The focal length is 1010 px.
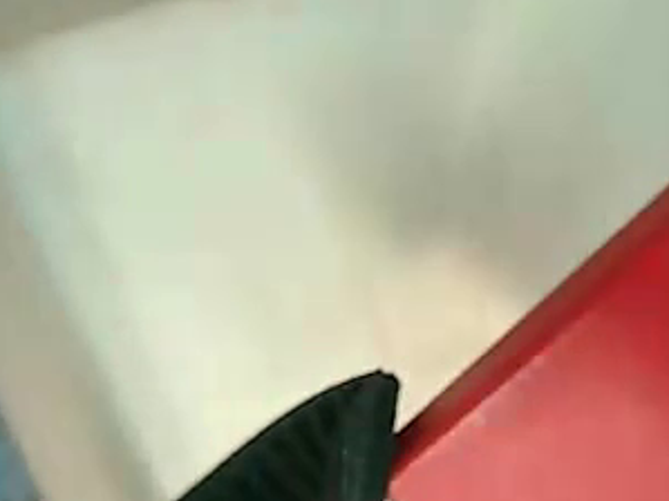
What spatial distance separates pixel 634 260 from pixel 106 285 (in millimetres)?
78

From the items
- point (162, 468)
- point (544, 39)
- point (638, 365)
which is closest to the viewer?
point (638, 365)

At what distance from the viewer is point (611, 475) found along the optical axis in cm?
10.5

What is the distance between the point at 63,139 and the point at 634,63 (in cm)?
7.6

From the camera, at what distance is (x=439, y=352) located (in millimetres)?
145

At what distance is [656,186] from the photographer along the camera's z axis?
135 mm

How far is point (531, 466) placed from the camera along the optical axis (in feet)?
0.348

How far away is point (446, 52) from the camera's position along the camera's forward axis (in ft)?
0.439

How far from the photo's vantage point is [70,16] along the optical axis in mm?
130

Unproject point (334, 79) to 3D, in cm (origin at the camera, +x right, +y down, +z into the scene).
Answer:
(0.0, -2.3, 13.6)

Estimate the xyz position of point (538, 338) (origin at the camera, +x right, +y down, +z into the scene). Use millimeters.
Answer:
(21, 9, 104)

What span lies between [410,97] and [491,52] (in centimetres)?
1.2

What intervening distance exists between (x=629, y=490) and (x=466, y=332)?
0.043 metres

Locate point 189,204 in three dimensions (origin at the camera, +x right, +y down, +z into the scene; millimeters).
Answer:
(-19, -6, 142)

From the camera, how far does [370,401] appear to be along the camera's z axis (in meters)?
0.112

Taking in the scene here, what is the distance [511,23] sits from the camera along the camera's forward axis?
13.2cm

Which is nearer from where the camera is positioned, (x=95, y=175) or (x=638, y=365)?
(x=638, y=365)

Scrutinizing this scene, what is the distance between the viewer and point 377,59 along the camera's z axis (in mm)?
135

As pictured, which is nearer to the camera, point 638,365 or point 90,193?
point 638,365

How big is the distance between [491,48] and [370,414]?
53 mm

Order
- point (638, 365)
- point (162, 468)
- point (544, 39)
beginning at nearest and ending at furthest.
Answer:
point (638, 365)
point (544, 39)
point (162, 468)

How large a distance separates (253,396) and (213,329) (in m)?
0.011

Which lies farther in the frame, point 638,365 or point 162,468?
point 162,468
